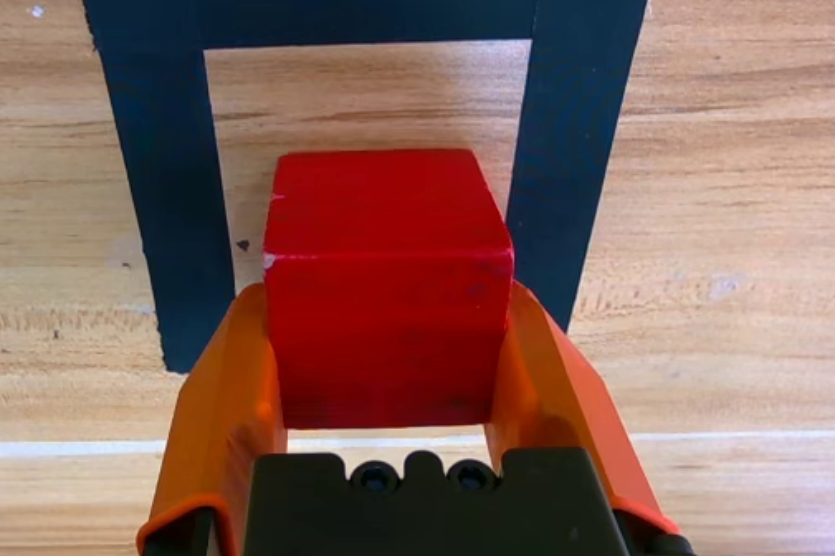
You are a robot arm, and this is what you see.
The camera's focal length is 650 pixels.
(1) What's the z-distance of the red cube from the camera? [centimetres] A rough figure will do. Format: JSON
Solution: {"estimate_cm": 10}
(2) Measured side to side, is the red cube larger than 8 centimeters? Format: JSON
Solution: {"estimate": false}
